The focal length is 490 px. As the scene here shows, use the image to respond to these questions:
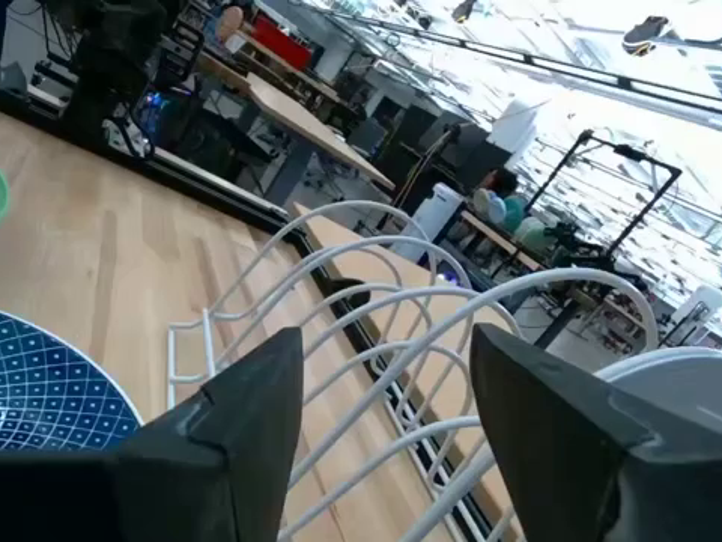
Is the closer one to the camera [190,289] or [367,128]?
[190,289]

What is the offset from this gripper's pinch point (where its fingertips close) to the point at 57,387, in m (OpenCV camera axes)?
(-0.178, 0.048, 0.159)

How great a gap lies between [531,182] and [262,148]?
249.0cm

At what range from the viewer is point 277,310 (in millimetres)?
587

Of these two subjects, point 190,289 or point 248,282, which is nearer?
point 190,289

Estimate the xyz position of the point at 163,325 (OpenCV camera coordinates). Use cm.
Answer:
(-17.4, 4.8, 41.9)

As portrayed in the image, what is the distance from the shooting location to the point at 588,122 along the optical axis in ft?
15.43

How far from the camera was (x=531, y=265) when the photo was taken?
3.15 meters

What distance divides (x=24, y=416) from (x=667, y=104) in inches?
203.86

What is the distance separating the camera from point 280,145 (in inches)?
111.52

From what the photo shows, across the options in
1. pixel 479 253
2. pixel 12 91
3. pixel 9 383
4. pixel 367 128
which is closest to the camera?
pixel 9 383

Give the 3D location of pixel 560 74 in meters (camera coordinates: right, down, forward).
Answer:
(1.926, -1.904, 4.809)

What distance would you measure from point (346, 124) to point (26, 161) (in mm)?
3984

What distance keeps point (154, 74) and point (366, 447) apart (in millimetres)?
560

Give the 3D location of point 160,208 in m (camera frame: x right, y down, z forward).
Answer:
(-0.268, -0.083, 0.634)

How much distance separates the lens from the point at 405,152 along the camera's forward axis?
397.2 centimetres

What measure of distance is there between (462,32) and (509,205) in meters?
2.71

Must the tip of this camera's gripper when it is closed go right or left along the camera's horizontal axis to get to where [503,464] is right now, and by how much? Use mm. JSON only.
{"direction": "right", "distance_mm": 22}

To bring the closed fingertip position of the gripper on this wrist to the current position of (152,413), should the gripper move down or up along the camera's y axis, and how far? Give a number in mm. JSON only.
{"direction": "down", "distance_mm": 79}

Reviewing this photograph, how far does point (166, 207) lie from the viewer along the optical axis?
0.65m

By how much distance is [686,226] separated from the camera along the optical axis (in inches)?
179.02

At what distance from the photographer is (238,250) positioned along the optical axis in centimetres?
67.9

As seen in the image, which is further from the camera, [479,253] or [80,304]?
[479,253]

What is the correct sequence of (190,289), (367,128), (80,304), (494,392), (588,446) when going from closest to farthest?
(588,446)
(494,392)
(80,304)
(190,289)
(367,128)

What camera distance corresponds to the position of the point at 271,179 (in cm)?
290.1

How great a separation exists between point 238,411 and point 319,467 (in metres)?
0.35

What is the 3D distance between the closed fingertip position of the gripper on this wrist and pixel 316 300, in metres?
0.59
